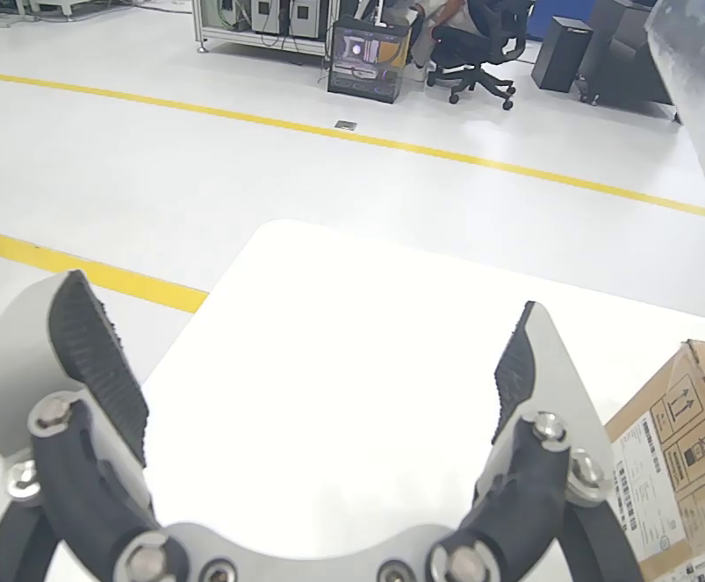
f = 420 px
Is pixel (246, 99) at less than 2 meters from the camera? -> no
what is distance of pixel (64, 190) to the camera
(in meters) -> 1.64 meters
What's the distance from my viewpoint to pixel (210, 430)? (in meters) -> 0.39 meters
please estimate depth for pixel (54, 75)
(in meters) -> 2.55 meters
